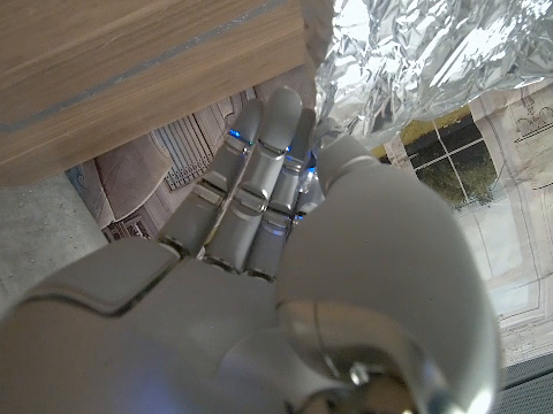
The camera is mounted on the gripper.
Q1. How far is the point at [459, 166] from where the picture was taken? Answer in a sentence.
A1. The depth of the point at [459, 166] is 571 mm.

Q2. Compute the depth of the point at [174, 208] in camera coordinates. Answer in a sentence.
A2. The picture puts the point at [174, 208] at a depth of 636 mm.

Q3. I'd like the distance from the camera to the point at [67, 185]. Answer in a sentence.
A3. The range from the camera to the point at [67, 185] is 635 mm.

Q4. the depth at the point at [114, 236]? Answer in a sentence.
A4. The depth of the point at [114, 236] is 623 mm.

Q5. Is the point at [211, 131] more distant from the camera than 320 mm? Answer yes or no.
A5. yes

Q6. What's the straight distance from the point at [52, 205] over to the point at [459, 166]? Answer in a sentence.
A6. Between the point at [52, 205] and the point at [459, 166], the distance is 948 mm.

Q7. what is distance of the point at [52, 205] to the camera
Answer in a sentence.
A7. The point at [52, 205] lies at roughly 614 mm from the camera.

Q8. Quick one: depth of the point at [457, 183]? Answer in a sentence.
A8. From the lens, the point at [457, 183] is about 571 mm away.

